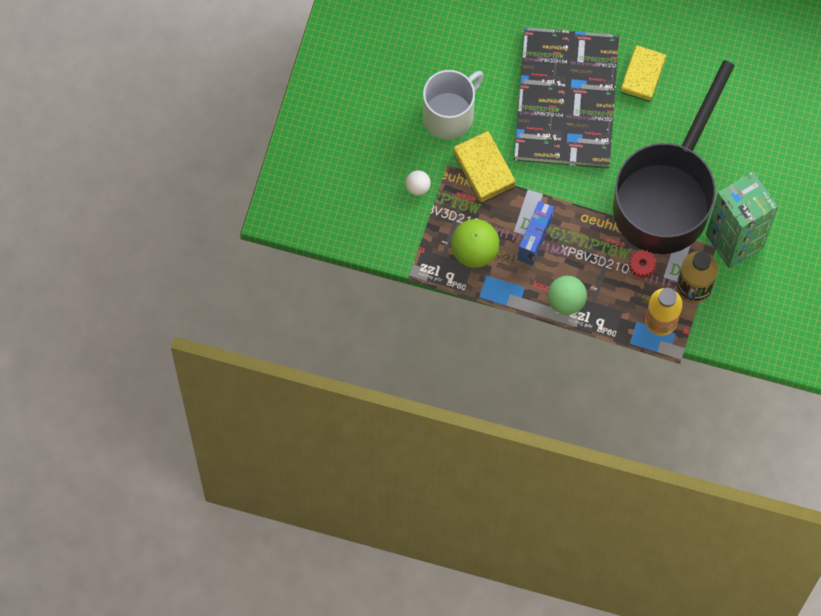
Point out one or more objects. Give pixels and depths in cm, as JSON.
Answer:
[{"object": "sponge", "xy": [643, 73], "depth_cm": 534.5}, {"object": "book", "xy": [566, 98], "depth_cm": 533.5}]

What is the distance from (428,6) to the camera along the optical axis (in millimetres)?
5408

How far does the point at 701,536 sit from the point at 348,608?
0.93 meters

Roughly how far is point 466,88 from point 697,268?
524 mm

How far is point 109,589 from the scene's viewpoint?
5789 mm

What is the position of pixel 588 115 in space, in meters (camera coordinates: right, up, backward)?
(0.307, 0.334, -5.325)

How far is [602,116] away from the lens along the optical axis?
17.468 feet

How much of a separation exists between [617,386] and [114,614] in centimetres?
105.5

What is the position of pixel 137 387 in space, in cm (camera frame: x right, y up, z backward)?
(-52.5, -15.3, -591.3)

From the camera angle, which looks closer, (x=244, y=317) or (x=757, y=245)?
(x=757, y=245)

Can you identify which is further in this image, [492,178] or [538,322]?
[538,322]

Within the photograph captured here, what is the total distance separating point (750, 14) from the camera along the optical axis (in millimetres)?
5407

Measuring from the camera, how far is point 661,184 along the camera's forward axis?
530.2cm

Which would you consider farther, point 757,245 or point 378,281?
point 378,281

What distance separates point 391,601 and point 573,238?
0.90m

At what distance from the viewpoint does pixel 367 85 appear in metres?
5.36

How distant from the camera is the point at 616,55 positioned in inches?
211.02

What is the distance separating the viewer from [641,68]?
17.544ft
